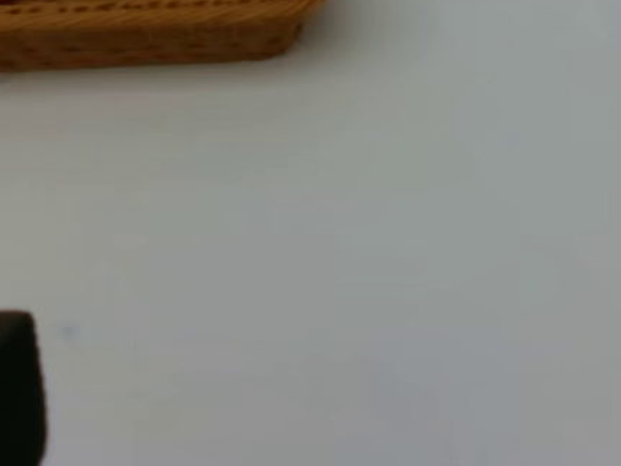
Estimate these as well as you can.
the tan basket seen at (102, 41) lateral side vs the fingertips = left
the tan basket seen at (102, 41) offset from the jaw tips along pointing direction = 15.5 inches
